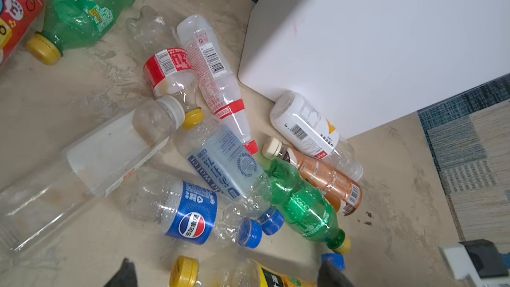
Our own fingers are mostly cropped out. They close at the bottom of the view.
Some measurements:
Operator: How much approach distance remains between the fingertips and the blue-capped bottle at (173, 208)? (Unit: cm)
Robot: Around 11.8 centimetres
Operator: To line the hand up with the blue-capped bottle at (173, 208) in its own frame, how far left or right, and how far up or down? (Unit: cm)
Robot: Left: 5.4 centimetres; down: 7.9 centimetres
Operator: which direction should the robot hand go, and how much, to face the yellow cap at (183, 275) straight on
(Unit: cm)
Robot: Left: 4.4 centimetres; down: 12.8 centimetres
